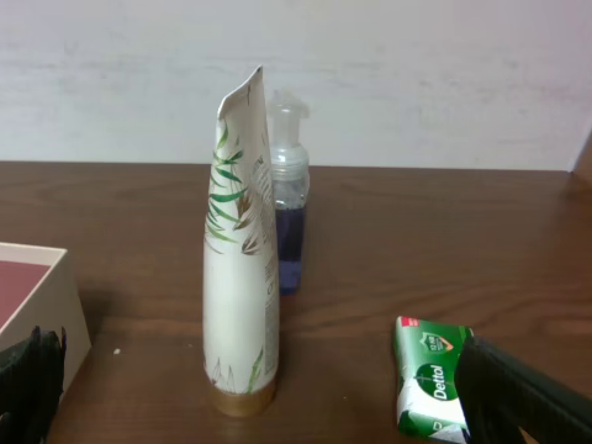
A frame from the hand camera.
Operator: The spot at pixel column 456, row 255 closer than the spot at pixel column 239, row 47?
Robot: Yes
